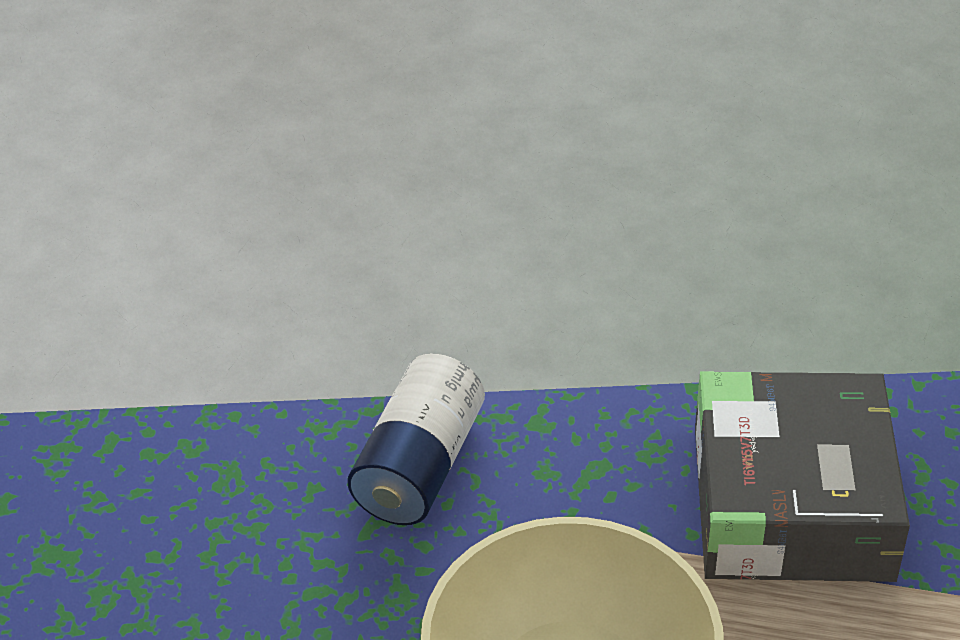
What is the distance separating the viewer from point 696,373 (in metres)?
1.863

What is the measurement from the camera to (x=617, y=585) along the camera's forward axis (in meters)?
0.635

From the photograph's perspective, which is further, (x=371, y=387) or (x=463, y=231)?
(x=463, y=231)

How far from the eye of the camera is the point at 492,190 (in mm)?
2081

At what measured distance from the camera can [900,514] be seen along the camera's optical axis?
2.065 ft

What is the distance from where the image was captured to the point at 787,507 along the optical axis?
633 mm

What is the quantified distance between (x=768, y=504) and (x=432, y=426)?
12.8cm

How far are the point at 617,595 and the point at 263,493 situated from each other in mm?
146

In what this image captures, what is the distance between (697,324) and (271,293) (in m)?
0.468

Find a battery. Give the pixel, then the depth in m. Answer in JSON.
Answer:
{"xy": [416, 440], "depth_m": 0.663}

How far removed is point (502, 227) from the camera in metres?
2.034

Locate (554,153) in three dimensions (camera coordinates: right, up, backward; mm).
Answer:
(89, 199, -2127)

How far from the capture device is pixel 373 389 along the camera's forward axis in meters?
1.858

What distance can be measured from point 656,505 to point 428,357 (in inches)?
4.13

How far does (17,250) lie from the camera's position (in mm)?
2025

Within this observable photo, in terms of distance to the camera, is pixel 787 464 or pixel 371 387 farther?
pixel 371 387

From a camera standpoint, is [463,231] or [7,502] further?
[463,231]

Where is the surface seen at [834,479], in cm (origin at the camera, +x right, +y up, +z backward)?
(12.8, -5.8, -64.2)
